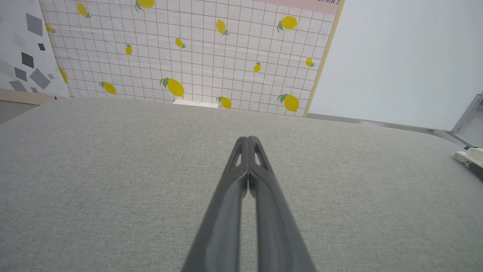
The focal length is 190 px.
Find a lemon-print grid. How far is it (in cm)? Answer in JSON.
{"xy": [212, 65], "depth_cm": 84.3}
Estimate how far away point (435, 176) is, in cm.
32.0
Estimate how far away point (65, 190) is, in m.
0.209
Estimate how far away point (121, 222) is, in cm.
18.6
